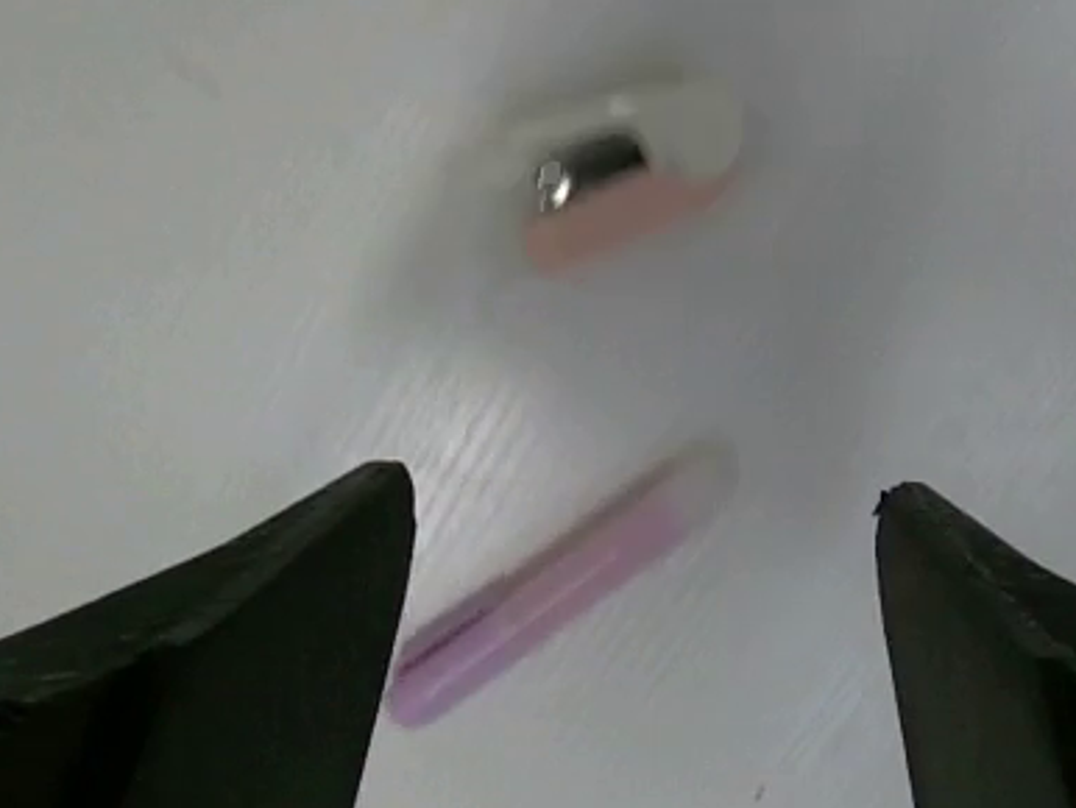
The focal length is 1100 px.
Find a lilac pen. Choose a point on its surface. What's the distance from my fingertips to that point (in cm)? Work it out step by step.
Where the fingertips would meet: pixel (638, 500), depth ~ 14.9 cm
Lilac pen: pixel (469, 645), depth ~ 32.1 cm
Ahead = object depth - fingertip depth = 32.1 - 14.9 = 17.2 cm
Right of the fingertips ~ -5.6 cm
Down from the fingertips ~ 6.2 cm
Total distance = sqrt(ahead**2 + right**2 + down**2) = sqrt(17.2**2 + (-5.6)**2 + 6.2**2) = 19.1 cm
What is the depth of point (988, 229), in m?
0.318
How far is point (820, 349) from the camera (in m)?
0.321
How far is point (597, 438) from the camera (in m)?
0.321
